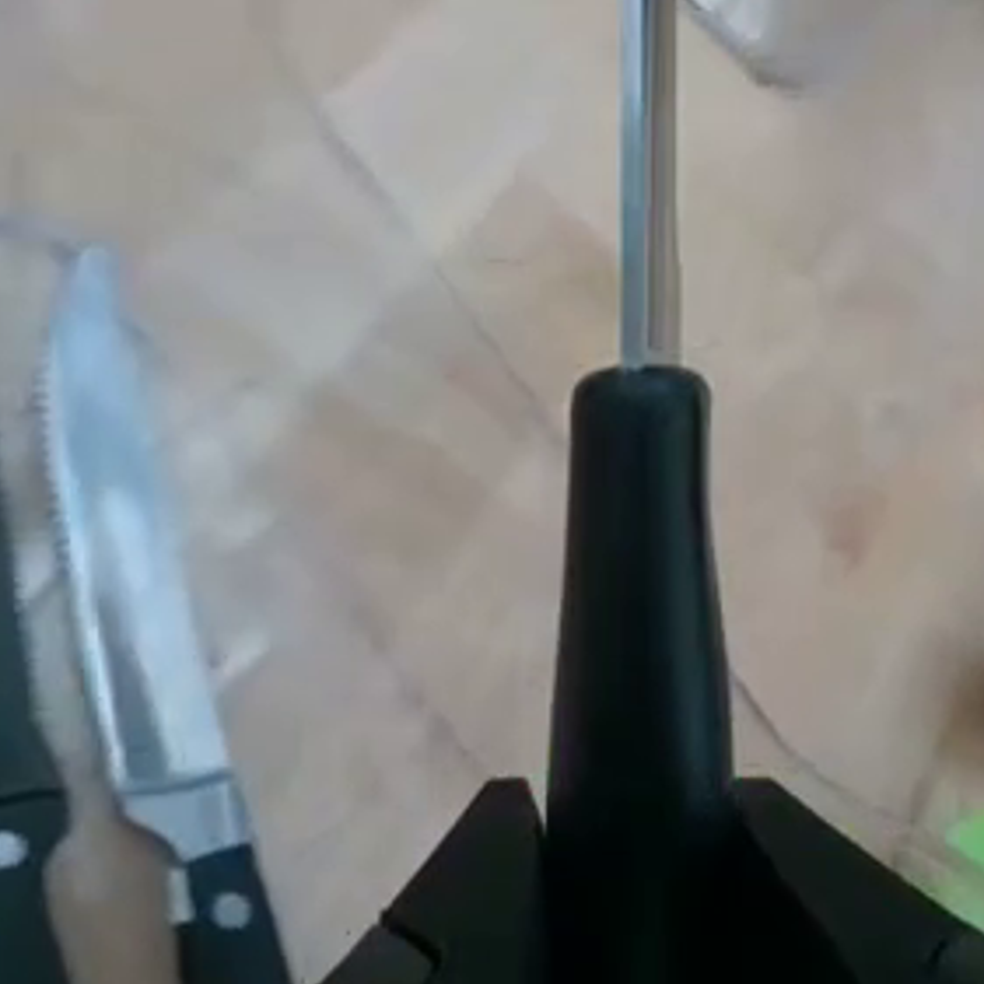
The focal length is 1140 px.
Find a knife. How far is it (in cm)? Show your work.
Pixel: (148, 681)
Edge pixels: (83, 663), (198, 635)
Size in pixels = √((198 - 83)² + (663 - 635)²) = 118 px
Physical size ≈ 2.1 cm
Distance = focal length × physical size / size in pixels = 1140 × 2.1 / 118 = 20.3 cm
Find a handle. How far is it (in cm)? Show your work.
Pixel: (232, 968)
Edge pixels: (179, 951), (276, 938)
Size in pixels = √((276 - 179)² + (951 - 938)²) = 98 px
Physical size ≈ 1.7 cm
Distance = focal length × physical size / size in pixels = 1140 × 1.7 / 98 = 19.8 cm
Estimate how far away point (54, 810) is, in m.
0.20
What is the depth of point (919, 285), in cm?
34.4
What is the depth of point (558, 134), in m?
0.30
